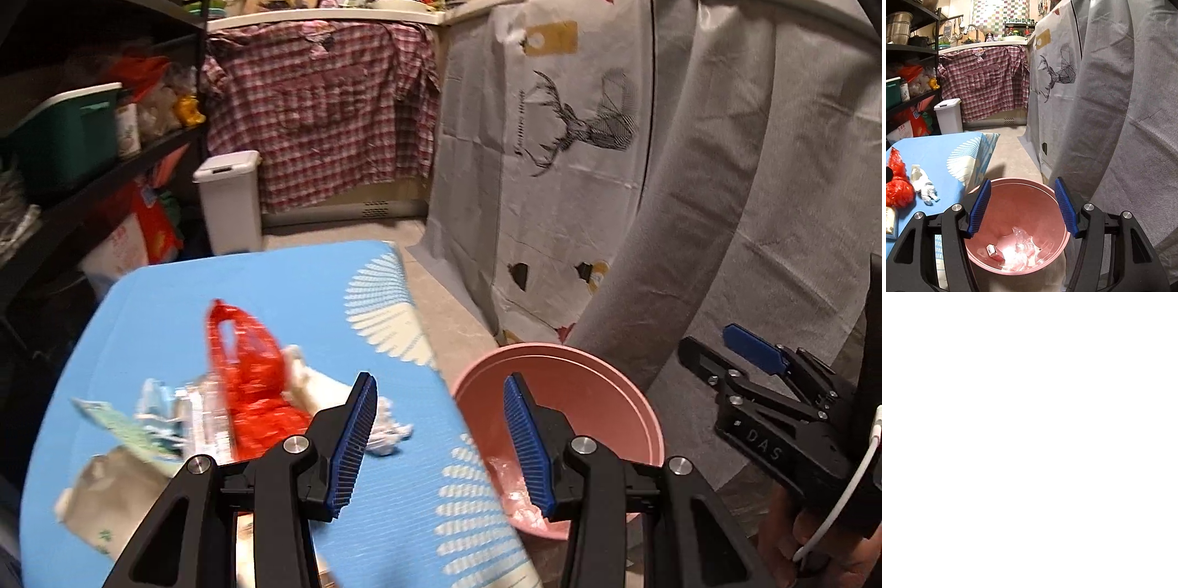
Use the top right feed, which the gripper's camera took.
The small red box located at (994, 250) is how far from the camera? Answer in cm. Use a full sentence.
The small red box located at (994, 250) appears at a camera distance of 29.9 centimetres.

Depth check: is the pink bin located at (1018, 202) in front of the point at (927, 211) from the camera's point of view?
No.

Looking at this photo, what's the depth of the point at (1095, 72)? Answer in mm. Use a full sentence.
The camera is separated from the point at (1095, 72) by 212 millimetres.

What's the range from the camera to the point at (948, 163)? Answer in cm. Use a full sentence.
The point at (948, 163) is at a depth of 34.2 centimetres.

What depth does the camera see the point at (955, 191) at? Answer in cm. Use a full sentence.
In camera coordinates, the point at (955, 191) has a depth of 25.9 centimetres.

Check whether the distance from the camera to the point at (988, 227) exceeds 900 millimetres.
No.

